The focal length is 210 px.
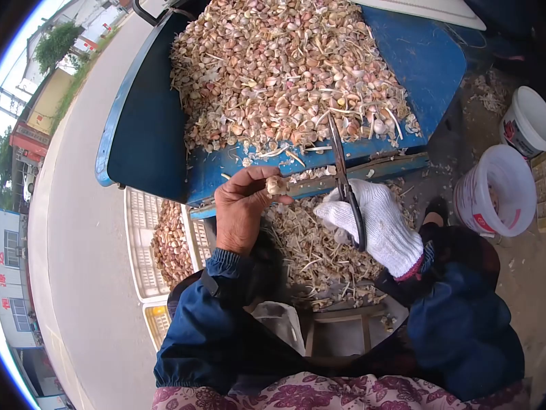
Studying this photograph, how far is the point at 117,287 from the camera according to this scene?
1.104m

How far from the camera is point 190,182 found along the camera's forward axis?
1.817 ft

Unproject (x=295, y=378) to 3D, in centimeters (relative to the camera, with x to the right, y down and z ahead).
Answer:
(3.0, 26.7, 23.9)

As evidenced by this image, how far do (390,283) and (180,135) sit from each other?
2.090ft

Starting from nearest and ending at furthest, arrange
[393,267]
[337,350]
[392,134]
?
[393,267] → [392,134] → [337,350]

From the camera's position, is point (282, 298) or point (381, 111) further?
point (282, 298)

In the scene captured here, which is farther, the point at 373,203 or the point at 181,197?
the point at 181,197

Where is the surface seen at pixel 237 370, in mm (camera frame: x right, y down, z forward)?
(-65, 274, 266)

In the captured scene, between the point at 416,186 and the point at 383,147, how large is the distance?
42.5 centimetres

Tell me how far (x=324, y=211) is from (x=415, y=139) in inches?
11.92

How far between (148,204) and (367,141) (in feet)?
3.169

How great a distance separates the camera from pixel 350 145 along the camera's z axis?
404 mm

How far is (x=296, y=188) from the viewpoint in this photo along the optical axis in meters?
0.445

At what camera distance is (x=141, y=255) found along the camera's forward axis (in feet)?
2.459

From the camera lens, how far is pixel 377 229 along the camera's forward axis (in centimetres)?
20.6

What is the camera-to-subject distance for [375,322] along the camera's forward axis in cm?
62.2

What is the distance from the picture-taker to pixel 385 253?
8.05 inches

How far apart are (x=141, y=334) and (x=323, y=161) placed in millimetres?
1487

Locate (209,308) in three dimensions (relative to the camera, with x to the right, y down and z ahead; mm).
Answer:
(-91, 144, 259)

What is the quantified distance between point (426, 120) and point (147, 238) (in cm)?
106.0

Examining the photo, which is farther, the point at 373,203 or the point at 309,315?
the point at 309,315

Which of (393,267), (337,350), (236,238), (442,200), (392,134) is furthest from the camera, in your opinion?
(337,350)

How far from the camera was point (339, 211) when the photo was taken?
0.234 meters
